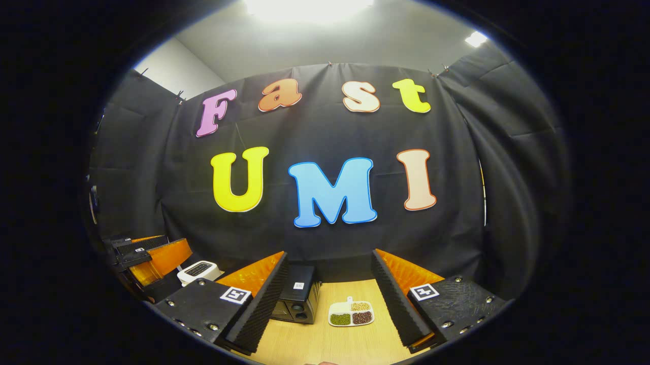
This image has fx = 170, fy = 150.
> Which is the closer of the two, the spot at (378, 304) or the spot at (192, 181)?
the spot at (378, 304)
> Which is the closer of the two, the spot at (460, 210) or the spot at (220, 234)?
the spot at (460, 210)
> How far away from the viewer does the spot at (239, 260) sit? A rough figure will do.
64 cm
